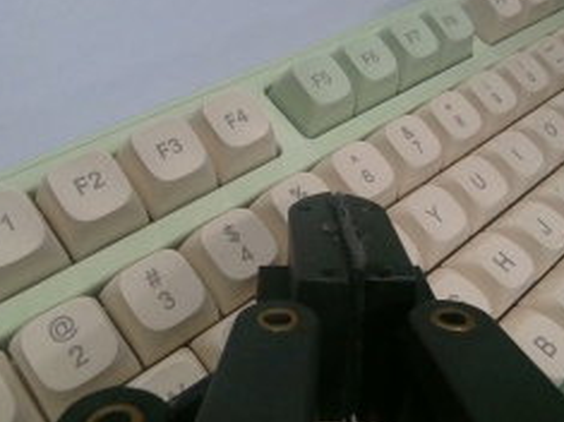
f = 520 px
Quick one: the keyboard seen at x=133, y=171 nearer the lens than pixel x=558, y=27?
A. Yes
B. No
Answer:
A. Yes
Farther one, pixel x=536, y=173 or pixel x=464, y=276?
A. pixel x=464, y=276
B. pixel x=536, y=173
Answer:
B. pixel x=536, y=173
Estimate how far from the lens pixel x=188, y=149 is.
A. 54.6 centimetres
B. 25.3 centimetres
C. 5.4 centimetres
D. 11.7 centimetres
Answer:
D. 11.7 centimetres
